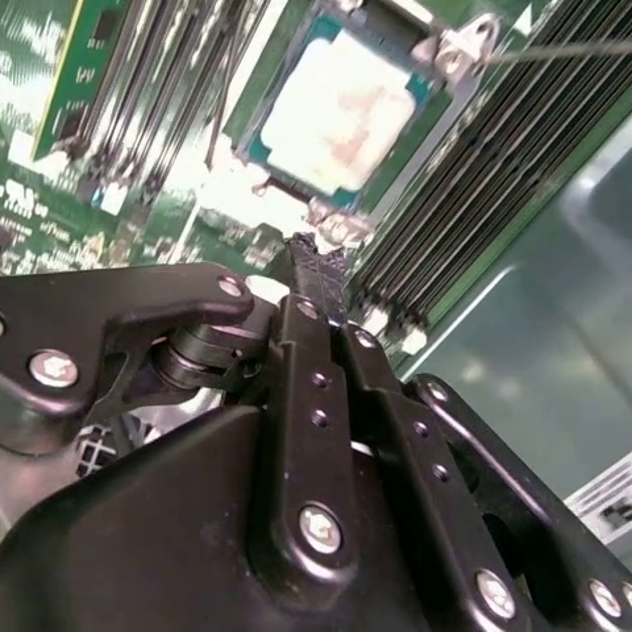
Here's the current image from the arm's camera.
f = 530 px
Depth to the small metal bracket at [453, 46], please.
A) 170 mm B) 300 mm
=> A
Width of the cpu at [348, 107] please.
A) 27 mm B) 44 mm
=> B
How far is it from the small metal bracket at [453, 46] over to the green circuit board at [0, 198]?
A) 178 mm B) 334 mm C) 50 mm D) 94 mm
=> A
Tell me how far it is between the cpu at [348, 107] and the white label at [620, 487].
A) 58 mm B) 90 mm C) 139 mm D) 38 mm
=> C
